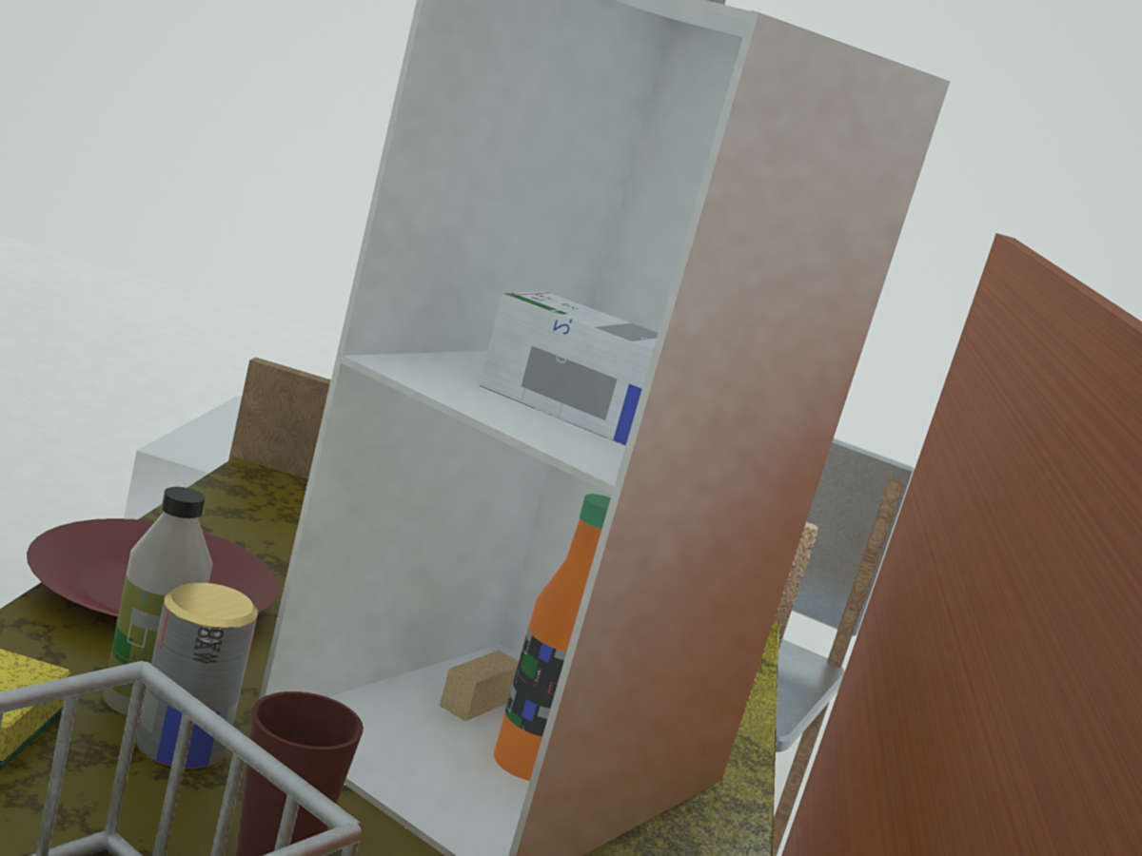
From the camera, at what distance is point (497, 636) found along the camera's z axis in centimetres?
134.8

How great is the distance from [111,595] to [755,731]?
0.598 m

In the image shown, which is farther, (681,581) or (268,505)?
(268,505)

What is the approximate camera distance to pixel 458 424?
1176mm

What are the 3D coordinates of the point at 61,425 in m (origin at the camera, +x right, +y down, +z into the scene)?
(-1.440, -0.007, 4.016)

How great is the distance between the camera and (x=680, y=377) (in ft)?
2.976

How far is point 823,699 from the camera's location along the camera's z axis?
2.417 metres

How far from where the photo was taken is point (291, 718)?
0.947m

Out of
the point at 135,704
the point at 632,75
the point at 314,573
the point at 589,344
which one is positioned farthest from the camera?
the point at 632,75

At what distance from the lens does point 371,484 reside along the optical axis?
3.659ft

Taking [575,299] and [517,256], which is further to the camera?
[575,299]

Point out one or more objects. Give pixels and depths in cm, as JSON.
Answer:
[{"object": "can", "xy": [200, 665], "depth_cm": 99.7}]

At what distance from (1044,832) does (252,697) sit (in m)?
0.638

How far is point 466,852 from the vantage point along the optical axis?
1009 mm

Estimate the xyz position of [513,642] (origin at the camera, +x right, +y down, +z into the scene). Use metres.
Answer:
(-0.055, 0.204, 1.349)

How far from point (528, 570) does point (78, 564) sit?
0.408 meters

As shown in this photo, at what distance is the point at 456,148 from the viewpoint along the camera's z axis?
1.050 m

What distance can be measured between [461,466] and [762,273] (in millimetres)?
365
